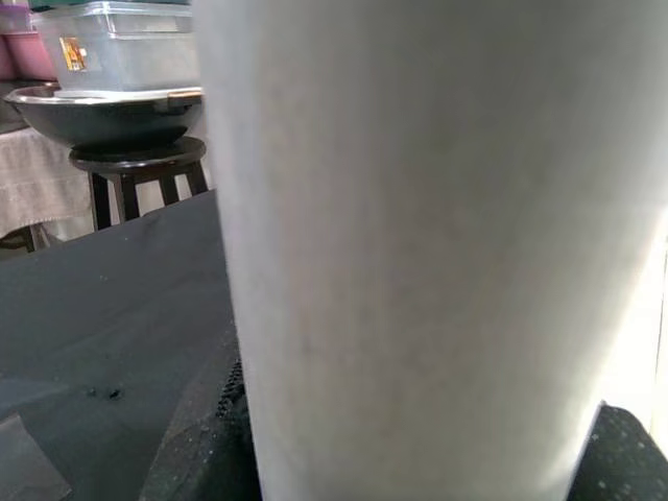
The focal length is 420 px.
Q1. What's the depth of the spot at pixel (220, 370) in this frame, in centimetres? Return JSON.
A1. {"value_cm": 7}

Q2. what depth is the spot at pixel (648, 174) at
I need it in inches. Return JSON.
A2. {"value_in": 2}

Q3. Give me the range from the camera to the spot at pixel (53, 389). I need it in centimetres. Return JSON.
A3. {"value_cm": 22}

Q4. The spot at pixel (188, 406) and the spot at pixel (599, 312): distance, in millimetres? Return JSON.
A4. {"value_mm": 60}

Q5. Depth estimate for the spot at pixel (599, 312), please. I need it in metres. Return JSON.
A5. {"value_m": 0.05}

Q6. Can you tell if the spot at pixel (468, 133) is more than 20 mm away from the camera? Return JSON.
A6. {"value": true}

